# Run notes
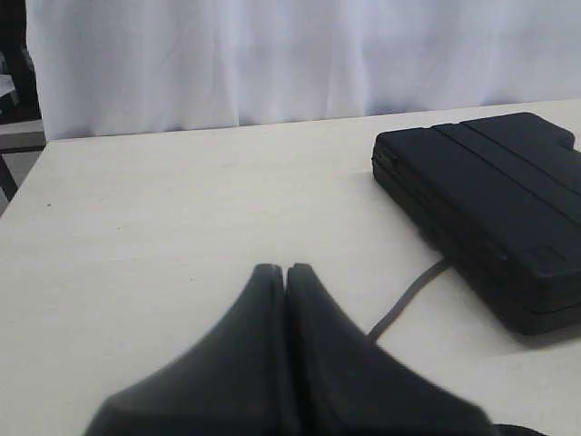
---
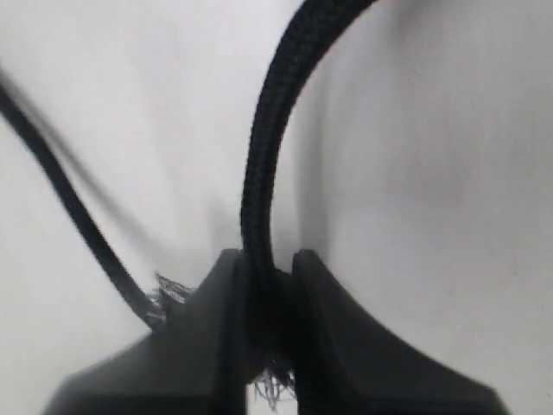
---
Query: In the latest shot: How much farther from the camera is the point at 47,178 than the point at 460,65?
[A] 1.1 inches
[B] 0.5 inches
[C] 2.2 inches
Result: C
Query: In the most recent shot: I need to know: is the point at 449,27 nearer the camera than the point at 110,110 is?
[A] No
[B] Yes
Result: B
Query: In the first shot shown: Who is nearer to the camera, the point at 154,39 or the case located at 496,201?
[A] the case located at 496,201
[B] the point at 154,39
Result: A
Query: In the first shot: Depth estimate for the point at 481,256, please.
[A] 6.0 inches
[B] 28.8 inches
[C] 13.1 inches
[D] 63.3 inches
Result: C
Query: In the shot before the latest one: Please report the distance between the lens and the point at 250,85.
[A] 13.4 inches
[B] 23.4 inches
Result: B
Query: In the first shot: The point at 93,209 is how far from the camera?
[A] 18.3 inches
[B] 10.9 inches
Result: A
